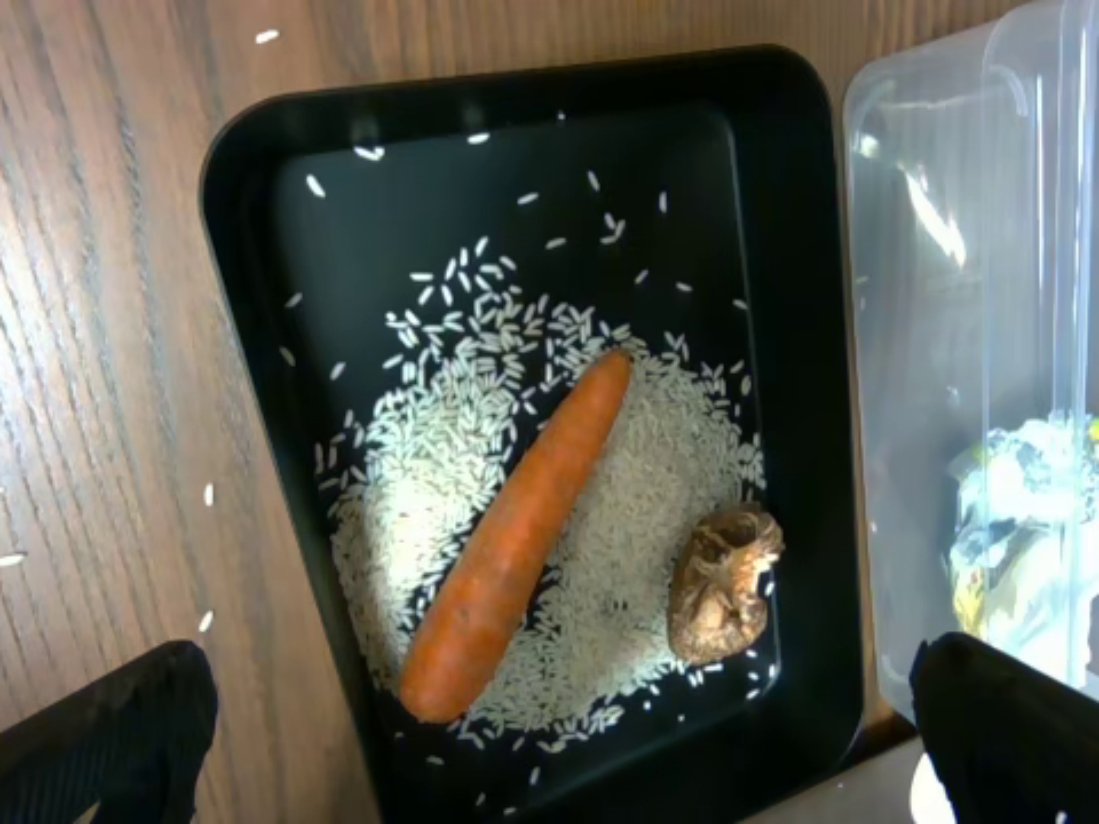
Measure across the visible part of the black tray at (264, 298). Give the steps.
Actual size ≈ 19.1 cm
Edge pixels: (282, 481), (849, 424)
Apparent size = sqrt((849 - 282)^2 + (481 - 424)^2) = 570 px
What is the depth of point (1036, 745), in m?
0.073
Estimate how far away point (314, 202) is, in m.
0.212
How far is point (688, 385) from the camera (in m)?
0.275
